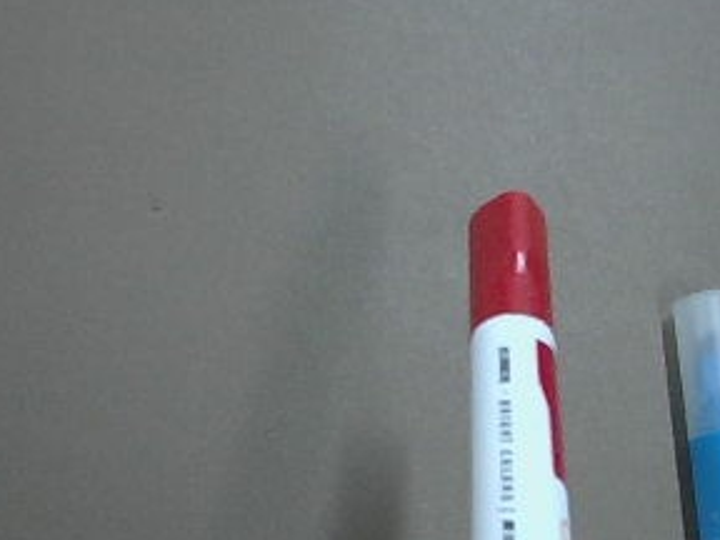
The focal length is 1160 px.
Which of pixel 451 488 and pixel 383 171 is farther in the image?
pixel 383 171

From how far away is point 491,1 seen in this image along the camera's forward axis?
12.57 inches

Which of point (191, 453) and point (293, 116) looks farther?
point (293, 116)

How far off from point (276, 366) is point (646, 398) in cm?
8.9

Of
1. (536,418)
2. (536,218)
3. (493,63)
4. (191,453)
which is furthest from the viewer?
(493,63)

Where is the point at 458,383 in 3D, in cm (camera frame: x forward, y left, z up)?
(27.2, -2.3, -2.7)

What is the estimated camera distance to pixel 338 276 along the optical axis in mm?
280

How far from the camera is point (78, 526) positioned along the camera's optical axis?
0.250m

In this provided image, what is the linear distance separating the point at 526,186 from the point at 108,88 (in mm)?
107

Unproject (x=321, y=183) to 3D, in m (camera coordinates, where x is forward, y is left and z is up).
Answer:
(0.290, 0.009, 0.021)

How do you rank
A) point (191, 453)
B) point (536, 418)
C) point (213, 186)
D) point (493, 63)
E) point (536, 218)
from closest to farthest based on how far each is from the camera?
point (536, 418)
point (536, 218)
point (191, 453)
point (213, 186)
point (493, 63)

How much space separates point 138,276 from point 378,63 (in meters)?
0.085

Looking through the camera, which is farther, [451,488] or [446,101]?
[446,101]

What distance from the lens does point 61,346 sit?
0.873 feet

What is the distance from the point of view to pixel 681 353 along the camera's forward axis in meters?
0.276

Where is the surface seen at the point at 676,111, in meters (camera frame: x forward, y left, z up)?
(0.311, -0.086, 0.043)

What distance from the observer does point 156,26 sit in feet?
0.997

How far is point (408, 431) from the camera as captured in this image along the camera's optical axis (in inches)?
10.48

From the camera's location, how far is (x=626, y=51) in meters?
0.317

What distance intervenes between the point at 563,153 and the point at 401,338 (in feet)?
0.227

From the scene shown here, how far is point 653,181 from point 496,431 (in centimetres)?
15.8

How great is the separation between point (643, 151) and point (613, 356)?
6.0 cm

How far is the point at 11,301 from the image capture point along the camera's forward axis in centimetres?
26.9
